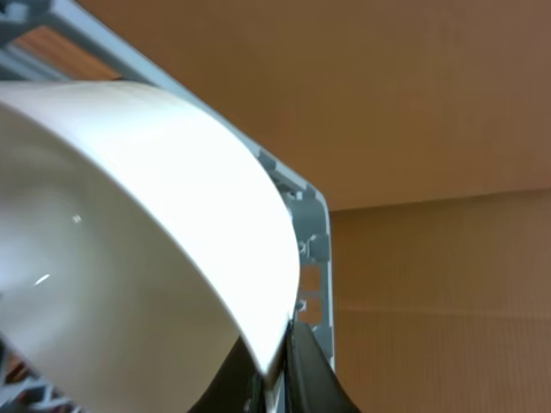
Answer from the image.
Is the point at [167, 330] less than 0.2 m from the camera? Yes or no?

Yes

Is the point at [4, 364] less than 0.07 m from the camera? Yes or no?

No

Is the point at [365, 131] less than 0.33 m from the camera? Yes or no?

No

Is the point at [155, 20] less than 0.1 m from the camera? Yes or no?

No

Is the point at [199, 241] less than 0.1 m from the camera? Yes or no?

Yes

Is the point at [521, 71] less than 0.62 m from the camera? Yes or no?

Yes

